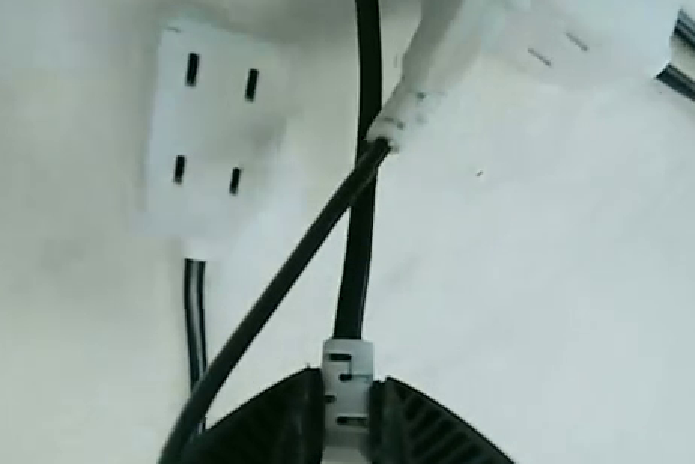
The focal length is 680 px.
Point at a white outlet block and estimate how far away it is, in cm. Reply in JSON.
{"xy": [220, 109], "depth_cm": 14.6}
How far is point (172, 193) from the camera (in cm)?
15.6
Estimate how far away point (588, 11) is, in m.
0.165
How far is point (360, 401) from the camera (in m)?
0.133
